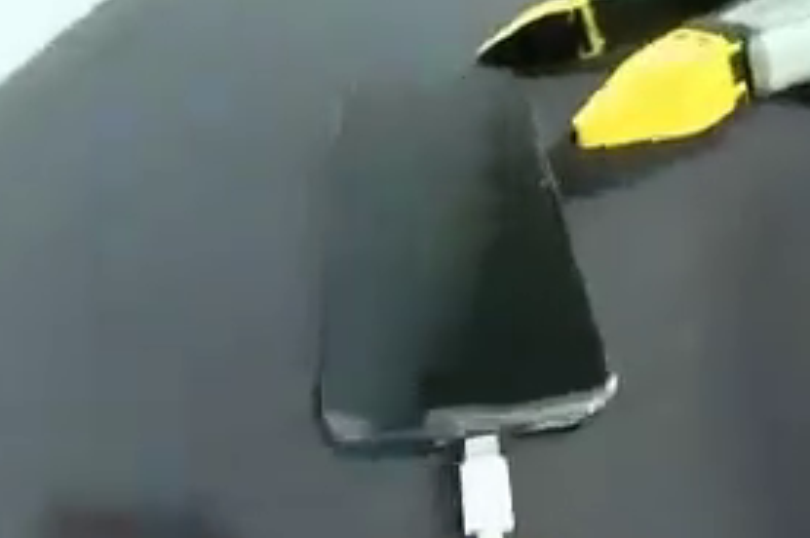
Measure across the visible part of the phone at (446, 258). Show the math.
Actual span ≈ 7.6 cm
Edges: (324, 273), (568, 245)
Apparent span = sqrt((568 - 324)^2 + (273 - 245)^2) = 246 px
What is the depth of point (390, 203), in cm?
20.9
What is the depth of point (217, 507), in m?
0.141
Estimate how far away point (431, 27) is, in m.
0.321
